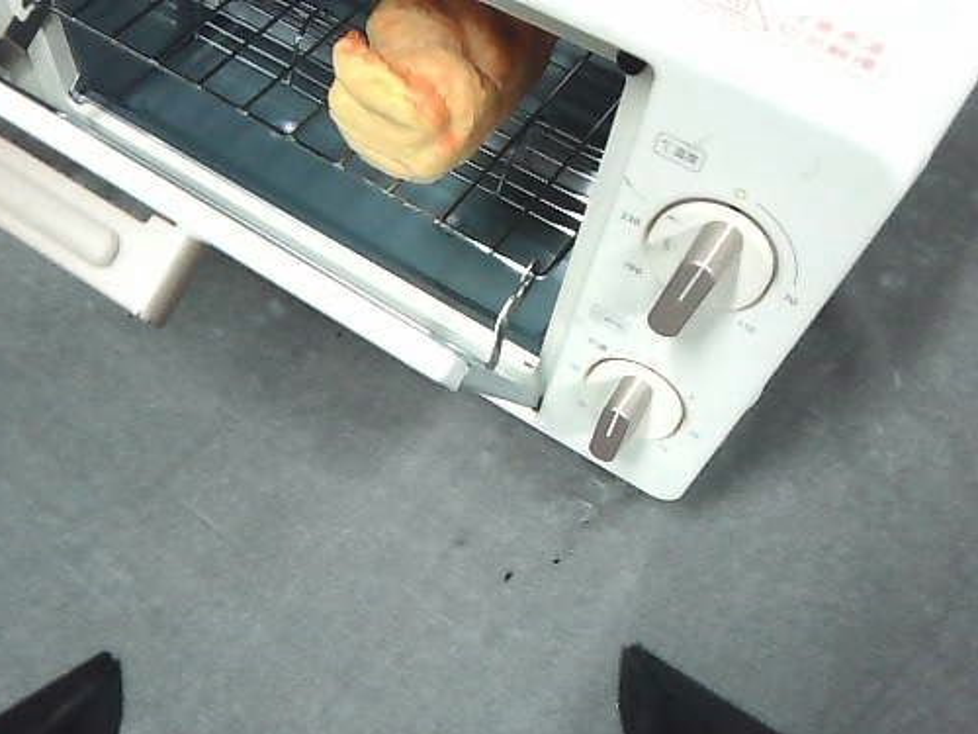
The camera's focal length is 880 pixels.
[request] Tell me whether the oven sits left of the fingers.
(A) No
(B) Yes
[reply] (A) No
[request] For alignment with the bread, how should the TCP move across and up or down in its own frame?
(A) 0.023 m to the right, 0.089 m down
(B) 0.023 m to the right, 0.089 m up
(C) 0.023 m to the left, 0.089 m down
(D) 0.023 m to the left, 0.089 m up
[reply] (B) 0.023 m to the right, 0.089 m up
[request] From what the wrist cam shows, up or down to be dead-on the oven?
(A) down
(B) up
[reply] (B) up
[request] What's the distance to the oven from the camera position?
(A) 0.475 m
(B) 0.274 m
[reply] (B) 0.274 m
